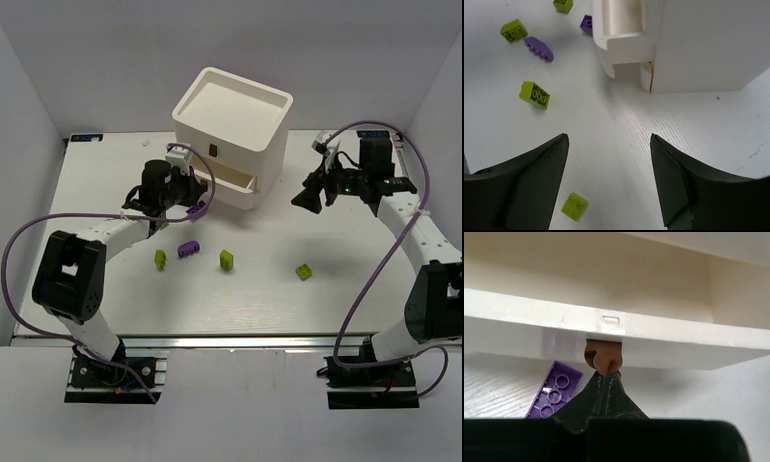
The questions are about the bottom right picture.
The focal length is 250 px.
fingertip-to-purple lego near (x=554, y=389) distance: 0.105 meters.
